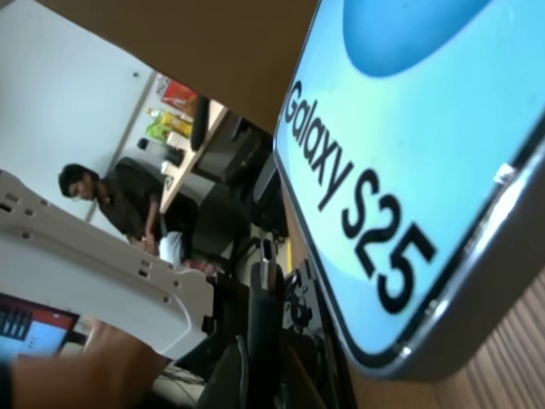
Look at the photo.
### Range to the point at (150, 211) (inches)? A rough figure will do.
about 103 in

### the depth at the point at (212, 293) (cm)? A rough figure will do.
about 37 cm

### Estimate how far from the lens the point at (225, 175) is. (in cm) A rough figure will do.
about 259 cm

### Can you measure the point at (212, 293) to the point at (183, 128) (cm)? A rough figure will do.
about 204 cm

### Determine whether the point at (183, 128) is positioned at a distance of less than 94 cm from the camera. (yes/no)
no

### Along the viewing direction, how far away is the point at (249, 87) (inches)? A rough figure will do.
about 31 in

